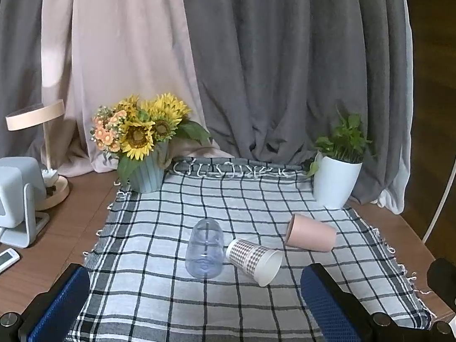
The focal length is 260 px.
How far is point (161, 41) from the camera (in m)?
0.637
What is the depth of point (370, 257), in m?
0.492
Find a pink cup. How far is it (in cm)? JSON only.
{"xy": [310, 233], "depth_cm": 50.0}
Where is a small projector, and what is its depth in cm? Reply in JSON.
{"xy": [4, 197], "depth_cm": 42.5}
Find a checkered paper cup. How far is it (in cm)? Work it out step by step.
Pixel: (254, 261)
Endpoints: (248, 275), (257, 244)
Size in pixels = √((257 - 248)² + (275 - 244)²) = 32 px
Real size ≈ 5.9 cm
Distance from the camera = focal length × real size / size in pixels = 260 × 5.9 / 32 = 47.9 cm
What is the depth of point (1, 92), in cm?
64.2
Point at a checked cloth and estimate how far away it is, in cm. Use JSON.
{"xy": [198, 327], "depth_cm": 37.4}
